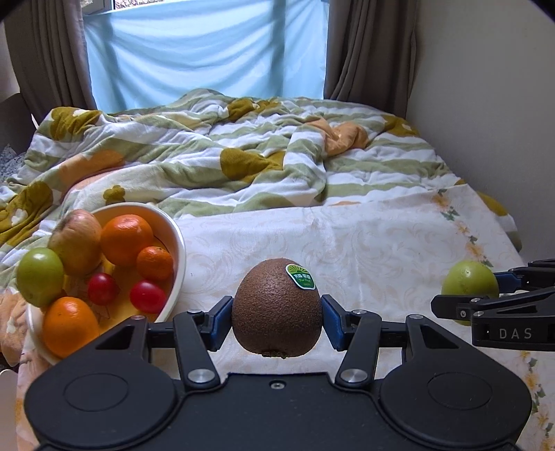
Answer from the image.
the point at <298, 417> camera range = 5 centimeters
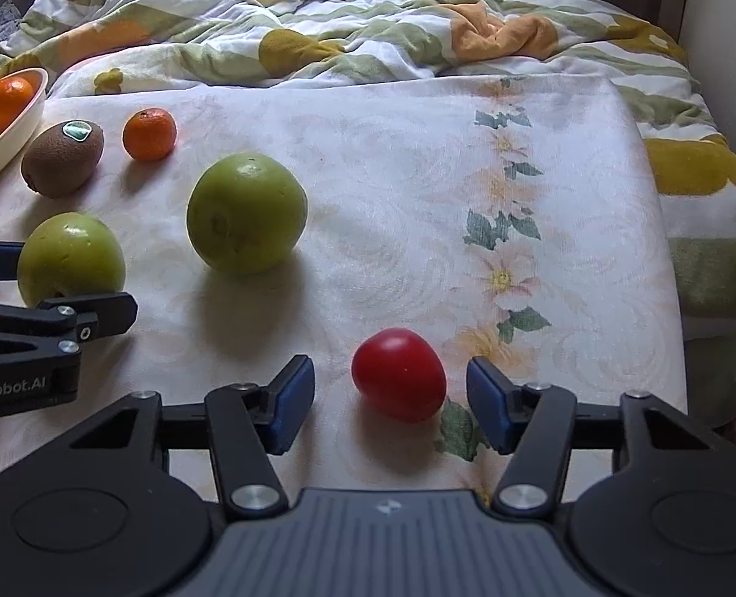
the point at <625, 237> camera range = 19 centimeters
